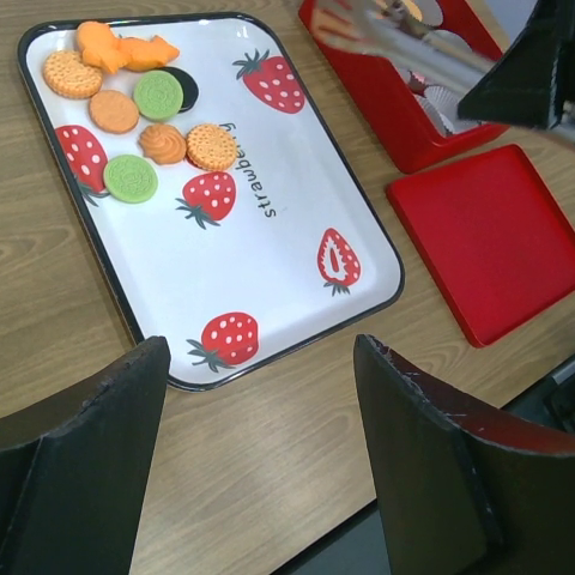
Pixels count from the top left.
After exchanging the two side halves of this picture, would the left half contain the tan cookie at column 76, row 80? Answer: no
After spinning the image half a turn, is the tan cookie on the right-hand side? Answer: yes
